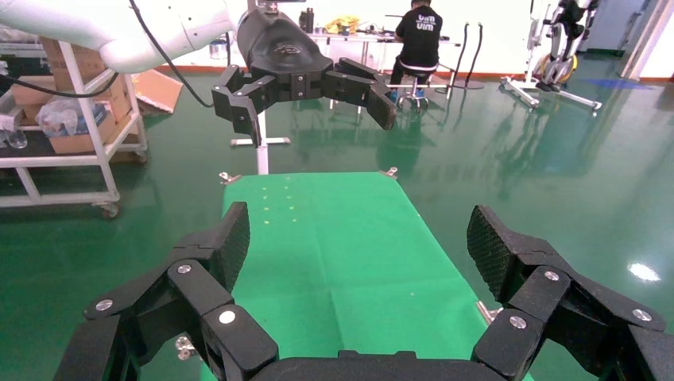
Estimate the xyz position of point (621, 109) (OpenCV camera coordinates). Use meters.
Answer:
(3.452, -1.043, 4.192)

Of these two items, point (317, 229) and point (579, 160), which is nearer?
point (317, 229)

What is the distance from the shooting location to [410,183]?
271.6cm

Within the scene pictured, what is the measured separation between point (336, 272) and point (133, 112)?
2.245 m

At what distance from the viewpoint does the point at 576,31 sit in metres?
4.092

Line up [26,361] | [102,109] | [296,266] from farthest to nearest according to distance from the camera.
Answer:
1. [102,109]
2. [26,361]
3. [296,266]

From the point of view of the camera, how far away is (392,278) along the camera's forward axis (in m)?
0.867

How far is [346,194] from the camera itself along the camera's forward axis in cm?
118.5

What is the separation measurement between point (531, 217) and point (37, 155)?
9.835 feet

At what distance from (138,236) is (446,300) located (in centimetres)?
172.8

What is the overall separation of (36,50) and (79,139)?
85.9cm

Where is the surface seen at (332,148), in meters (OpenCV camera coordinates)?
(-0.062, -0.429, 3.215)

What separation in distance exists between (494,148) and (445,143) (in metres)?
0.459

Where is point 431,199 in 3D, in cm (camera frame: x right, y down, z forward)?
(67.7, 3.8, 253.6)

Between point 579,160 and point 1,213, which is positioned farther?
point 579,160

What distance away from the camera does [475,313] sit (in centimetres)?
77.8

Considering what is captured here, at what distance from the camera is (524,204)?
250.2 centimetres

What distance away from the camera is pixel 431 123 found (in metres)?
3.755

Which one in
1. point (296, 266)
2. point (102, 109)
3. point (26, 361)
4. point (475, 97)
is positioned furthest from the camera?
point (475, 97)

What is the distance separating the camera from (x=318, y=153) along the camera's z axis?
10.271ft

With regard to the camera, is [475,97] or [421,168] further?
[475,97]

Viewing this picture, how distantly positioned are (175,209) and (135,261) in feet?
1.478

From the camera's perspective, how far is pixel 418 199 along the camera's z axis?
2534 mm
